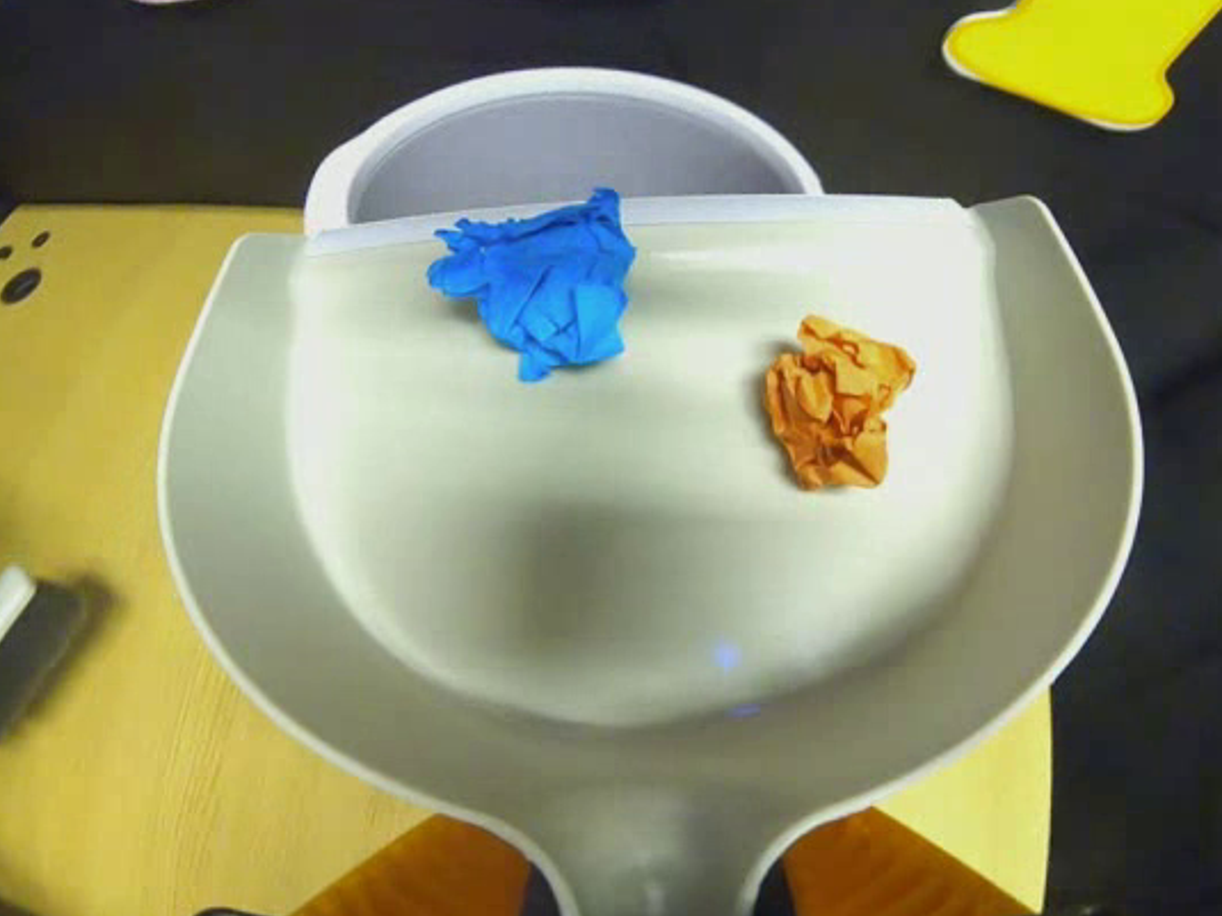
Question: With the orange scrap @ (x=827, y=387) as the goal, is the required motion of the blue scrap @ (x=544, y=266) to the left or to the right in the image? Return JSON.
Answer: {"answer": "right"}

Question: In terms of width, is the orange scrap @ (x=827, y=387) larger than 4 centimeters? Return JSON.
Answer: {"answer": false}

